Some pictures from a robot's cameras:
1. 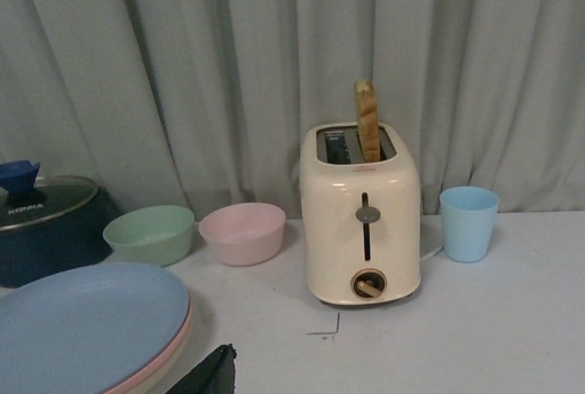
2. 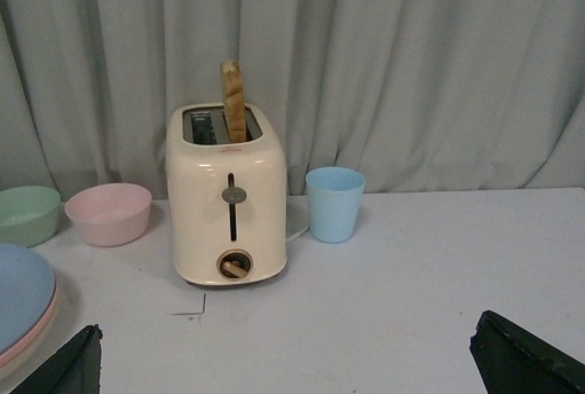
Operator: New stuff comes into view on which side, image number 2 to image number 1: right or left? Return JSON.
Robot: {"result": "left"}
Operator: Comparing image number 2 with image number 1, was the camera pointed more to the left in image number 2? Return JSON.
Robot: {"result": "no"}
